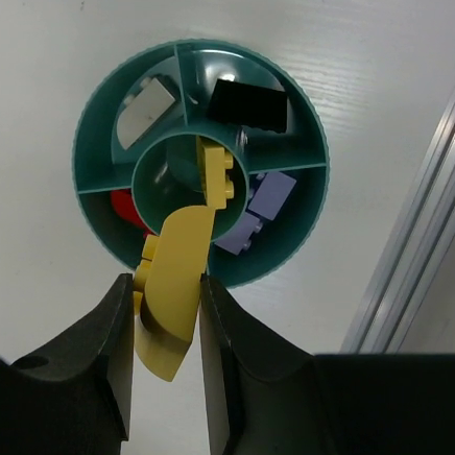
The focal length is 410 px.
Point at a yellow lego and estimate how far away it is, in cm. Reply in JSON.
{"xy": [166, 281], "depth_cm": 15.3}
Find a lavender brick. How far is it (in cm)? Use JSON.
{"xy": [276, 187], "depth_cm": 26.4}
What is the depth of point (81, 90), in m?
0.323
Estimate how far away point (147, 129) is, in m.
0.269
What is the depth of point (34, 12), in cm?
30.8
